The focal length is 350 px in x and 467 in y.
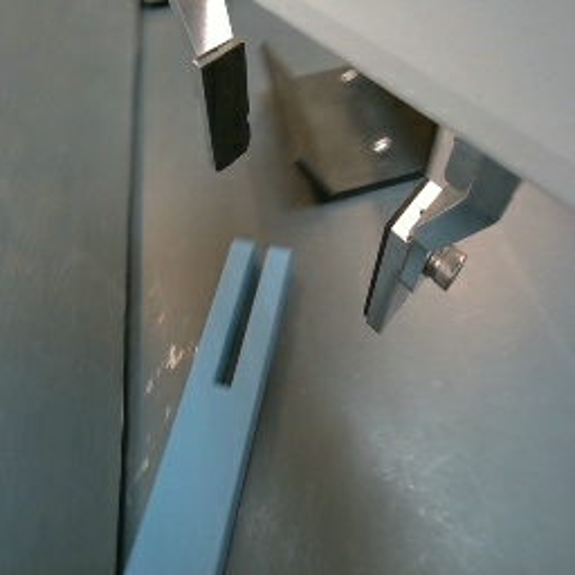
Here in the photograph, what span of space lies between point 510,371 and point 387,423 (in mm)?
75

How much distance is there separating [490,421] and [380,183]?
0.139m

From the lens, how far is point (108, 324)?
0.672 feet

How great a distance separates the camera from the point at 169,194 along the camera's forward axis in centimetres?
27.6

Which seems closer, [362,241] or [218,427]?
[218,427]

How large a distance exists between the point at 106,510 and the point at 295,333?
0.391ft

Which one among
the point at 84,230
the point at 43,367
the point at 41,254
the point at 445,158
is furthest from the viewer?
the point at 445,158

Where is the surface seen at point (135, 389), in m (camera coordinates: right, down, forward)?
(-0.085, 0.045, 0.205)

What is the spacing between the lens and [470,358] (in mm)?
200

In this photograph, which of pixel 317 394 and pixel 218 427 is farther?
pixel 317 394

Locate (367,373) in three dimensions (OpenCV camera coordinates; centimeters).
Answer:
(4.9, 3.7, 20.0)

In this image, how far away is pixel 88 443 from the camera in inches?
6.71

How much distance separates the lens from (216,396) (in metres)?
0.184

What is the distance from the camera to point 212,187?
276 mm

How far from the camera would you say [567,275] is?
22.0 centimetres

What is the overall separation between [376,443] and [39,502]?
6.19 inches

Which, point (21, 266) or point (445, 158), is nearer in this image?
point (21, 266)

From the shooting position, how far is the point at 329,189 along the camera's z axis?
0.831 feet

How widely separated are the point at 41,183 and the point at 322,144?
0.196 metres

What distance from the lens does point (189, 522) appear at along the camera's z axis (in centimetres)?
15.8

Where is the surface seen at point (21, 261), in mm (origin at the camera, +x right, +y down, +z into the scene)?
(-140, -10, 187)

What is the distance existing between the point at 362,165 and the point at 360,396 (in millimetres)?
137

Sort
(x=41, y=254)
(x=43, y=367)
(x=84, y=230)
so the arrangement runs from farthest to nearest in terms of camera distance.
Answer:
(x=84, y=230) → (x=41, y=254) → (x=43, y=367)
